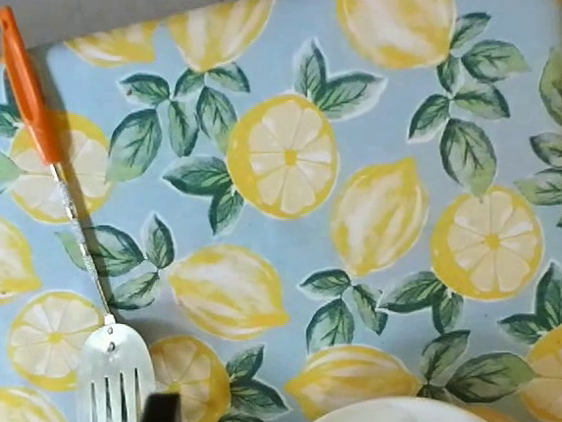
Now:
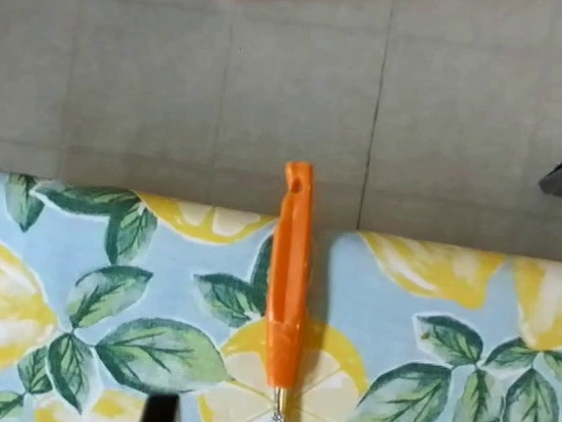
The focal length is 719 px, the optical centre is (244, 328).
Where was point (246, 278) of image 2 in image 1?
[3, 101]
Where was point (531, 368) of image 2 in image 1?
[204, 86]
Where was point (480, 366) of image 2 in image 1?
[172, 99]
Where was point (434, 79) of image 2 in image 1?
out of view
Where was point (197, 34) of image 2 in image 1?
out of view
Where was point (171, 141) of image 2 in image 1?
[48, 33]
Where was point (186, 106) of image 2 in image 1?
out of view
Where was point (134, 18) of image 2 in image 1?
out of view
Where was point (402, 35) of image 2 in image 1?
out of view
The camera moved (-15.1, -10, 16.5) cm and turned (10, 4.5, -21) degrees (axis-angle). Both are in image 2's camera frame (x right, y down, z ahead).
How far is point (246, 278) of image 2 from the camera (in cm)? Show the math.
Same point in image 1: (3, 101)
Lens distortion: small
With the camera's turn undone = (3, 101) rotated by (-10, -4.5, 21) degrees = (27, 148)
Disparity in x = 27 - 246 = -219 px
Pixels from centre = 27 - 244 = -217 px
Depth = (focal length * move right - pixels from centre * move ahead) / disparity = (719 * (-15.1) - (-217) * 16.5) / (-219) = (-10856.9 - (-3580.5)) / (-219) = -7276.4 / (-219) = 33.2 cm
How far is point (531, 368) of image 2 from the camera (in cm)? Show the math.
Same point in image 1: (204, 86)
Lens distortion: small
With the camera's turn undone = (204, 86) rotated by (-10, -4.5, 21) degrees = (215, 208)
Disparity in x = 215 - 531 = -316 px
Pixels from centre = 215 - 244 = -29 px
Depth = (focal length * move right - pixels from centre * move ahead) / disparity = (719 * (-15.1) - (-29) * 16.5) / (-316) = (-10856.9 - (-478.5)) / (-316) = -10378.4 / (-316) = 32.8 cm
